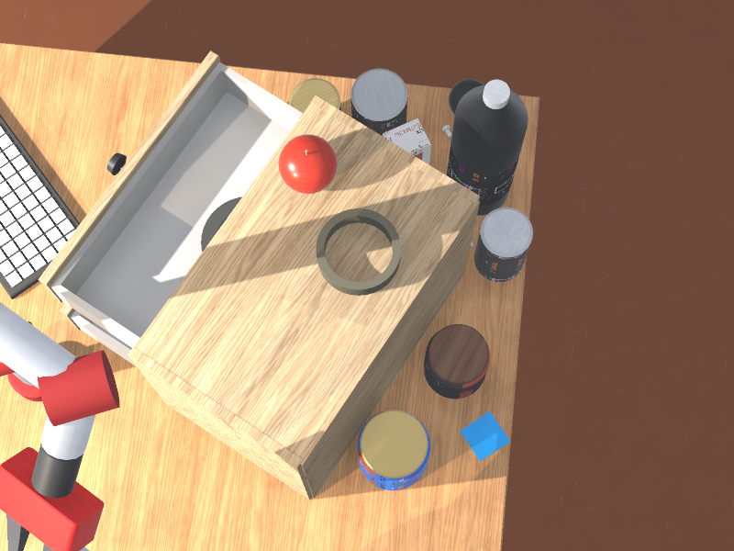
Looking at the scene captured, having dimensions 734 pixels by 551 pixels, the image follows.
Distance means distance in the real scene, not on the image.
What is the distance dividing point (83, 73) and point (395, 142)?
0.51 meters

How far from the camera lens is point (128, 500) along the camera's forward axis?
1749 mm

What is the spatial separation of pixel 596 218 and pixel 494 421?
3.617 feet

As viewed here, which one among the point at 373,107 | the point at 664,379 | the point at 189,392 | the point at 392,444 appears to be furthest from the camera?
the point at 664,379

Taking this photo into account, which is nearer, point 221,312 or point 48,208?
point 221,312

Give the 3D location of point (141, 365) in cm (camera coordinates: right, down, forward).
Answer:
(-24.8, 9.8, 151.1)

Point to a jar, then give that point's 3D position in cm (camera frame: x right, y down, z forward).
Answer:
(456,361), at (11.1, 10.6, 169.9)

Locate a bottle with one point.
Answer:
(487,142)

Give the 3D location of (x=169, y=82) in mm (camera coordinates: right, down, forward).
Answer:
(-275, -269, 1909)

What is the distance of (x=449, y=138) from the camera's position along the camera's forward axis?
6.159 ft

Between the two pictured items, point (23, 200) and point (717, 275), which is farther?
point (717, 275)

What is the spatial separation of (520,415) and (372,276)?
1.21 m

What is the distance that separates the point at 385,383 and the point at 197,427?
0.829ft

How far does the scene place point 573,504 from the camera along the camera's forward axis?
2.63 m

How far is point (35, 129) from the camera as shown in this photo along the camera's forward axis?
6.204ft

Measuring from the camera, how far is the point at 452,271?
1.70 meters

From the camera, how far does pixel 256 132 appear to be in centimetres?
167.4

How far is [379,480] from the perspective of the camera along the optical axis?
168.3cm

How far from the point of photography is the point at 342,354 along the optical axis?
59.24 inches
